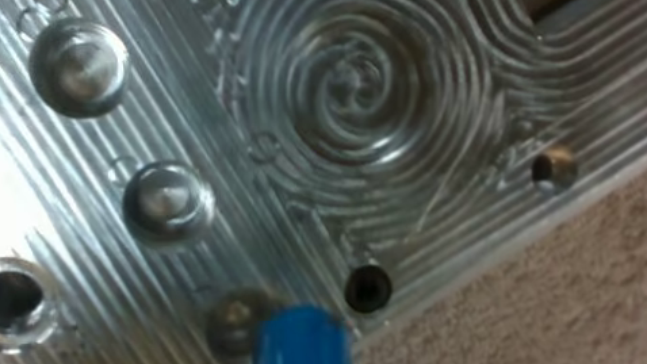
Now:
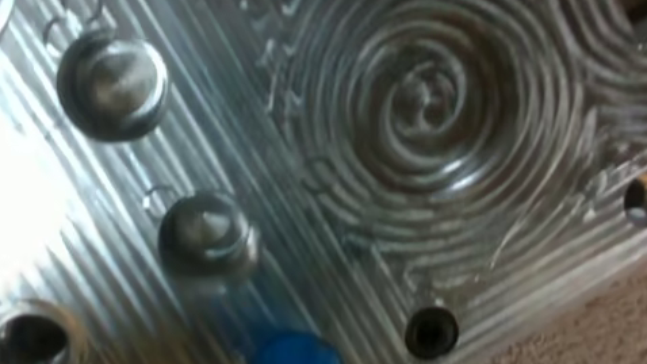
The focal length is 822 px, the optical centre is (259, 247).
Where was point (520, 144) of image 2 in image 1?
[439, 122]
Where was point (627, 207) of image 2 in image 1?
[535, 179]
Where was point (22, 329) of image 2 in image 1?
[1, 286]
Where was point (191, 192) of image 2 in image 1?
[152, 162]
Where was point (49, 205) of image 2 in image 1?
[24, 174]
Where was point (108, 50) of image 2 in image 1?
[74, 41]
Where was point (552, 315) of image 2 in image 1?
[472, 275]
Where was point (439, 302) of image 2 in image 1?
[373, 261]
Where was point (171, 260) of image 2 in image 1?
[136, 226]
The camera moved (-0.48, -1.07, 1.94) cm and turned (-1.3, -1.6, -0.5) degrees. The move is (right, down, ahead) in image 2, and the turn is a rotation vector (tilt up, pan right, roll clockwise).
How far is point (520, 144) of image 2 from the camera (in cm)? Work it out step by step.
Same point in image 1: (439, 122)
Lens distortion: small
Without the rotation = (439, 122) rotated by (1.3, 1.6, 0.5) degrees = (465, 104)
Disparity in x = 465 - 520 = -55 px
Pixels from centre = 465 - 259 = 206 px
Depth = (focal length * move right - pixels from centre * move ahead) / disparity = (822 * (-0.48) - 206 * 1.94) / (-55) = (-394.56 - 399.64) / (-55) = -794.2 / (-55) = 14.4 cm
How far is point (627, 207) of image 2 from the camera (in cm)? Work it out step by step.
Same point in image 1: (535, 179)
Lens distortion: small
Without the rotation = (535, 179) rotated by (1.3, 1.6, 0.5) degrees = (562, 162)
Disparity in x = 562 - 627 = -65 px
Pixels from centre = 562 - 259 = 303 px
Depth = (focal length * move right - pixels from centre * move ahead) / disparity = (822 * (-0.48) - 303 * 1.94) / (-65) = (-394.56 - 587.82) / (-65) = -982.38 / (-65) = 15.1 cm
